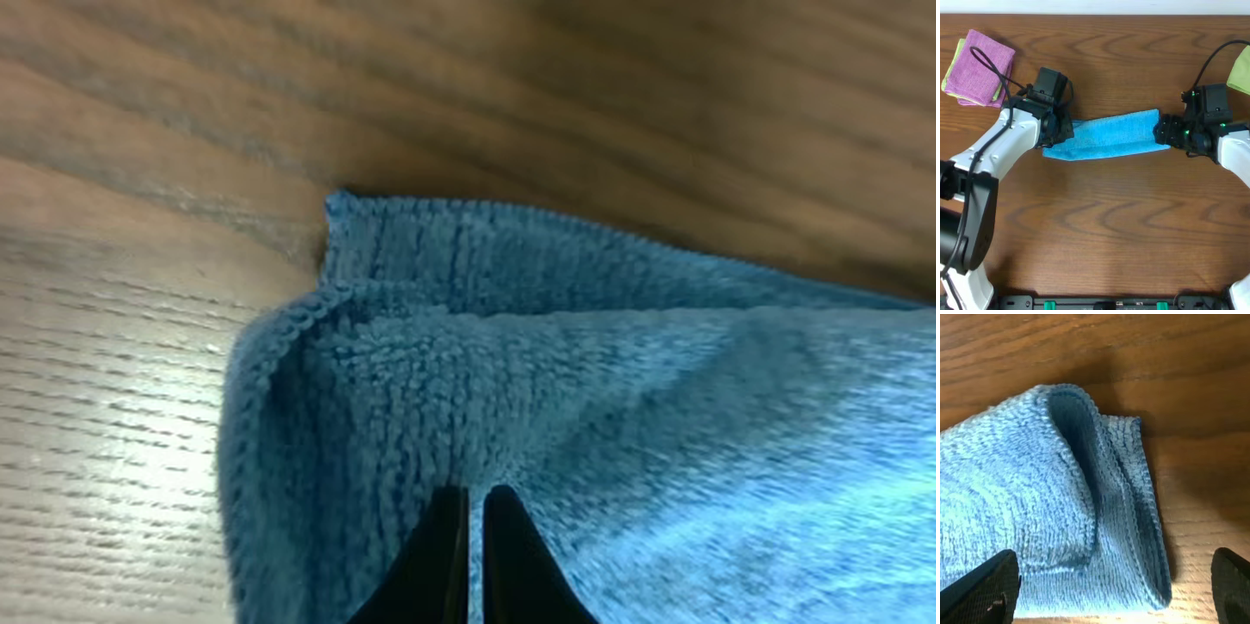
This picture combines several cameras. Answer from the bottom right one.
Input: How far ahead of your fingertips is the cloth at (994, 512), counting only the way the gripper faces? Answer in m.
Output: Approximately 0.05 m.
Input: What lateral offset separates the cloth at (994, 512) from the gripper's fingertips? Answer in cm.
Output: I'd say 6 cm to the left.
